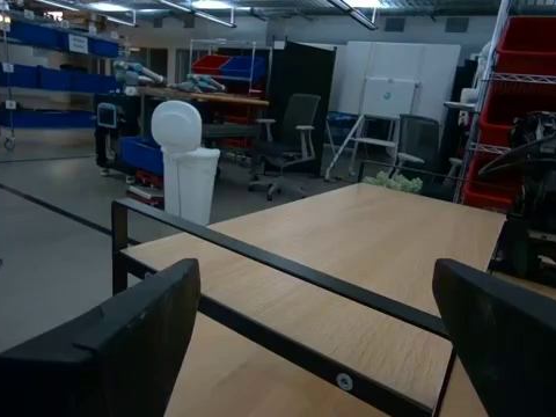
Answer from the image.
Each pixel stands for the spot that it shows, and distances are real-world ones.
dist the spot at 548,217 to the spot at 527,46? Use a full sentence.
As the crow flies, the spot at 548,217 to the spot at 527,46 is 1407 mm.
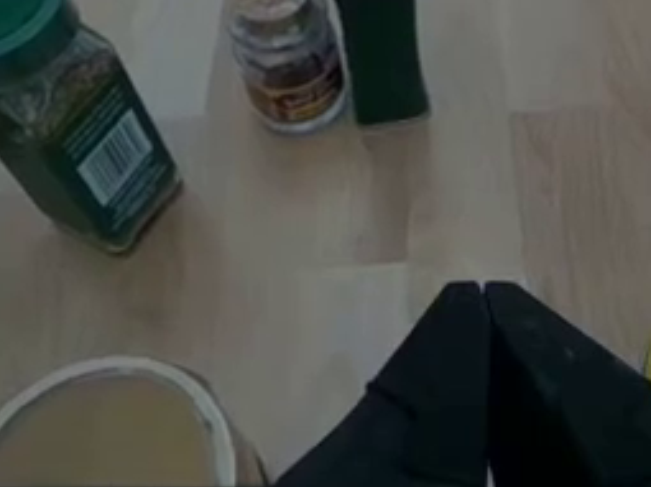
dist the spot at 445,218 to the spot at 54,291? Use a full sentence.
As the crow flies, the spot at 445,218 to the spot at 54,291 is 151 mm.
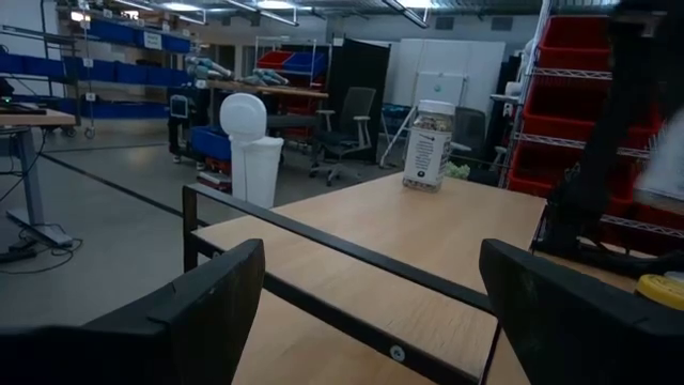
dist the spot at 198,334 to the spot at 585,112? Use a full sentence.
As the crow flies, the spot at 198,334 to the spot at 585,112 is 1936 mm.
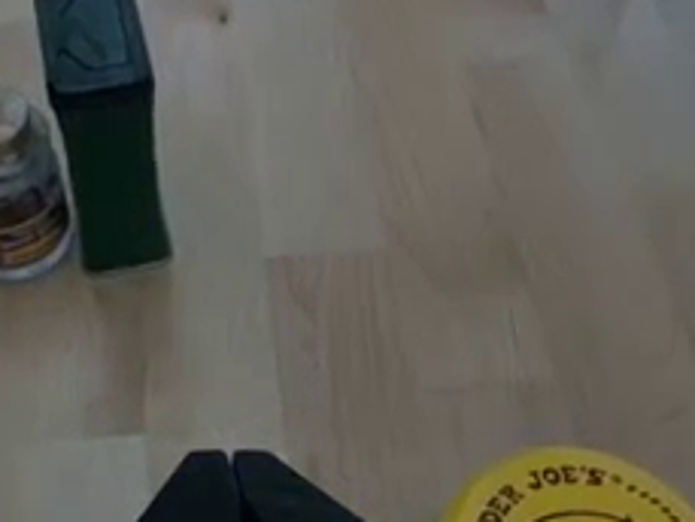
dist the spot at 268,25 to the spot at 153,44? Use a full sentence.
As the crow flies, the spot at 268,25 to the spot at 153,44 is 50 mm.
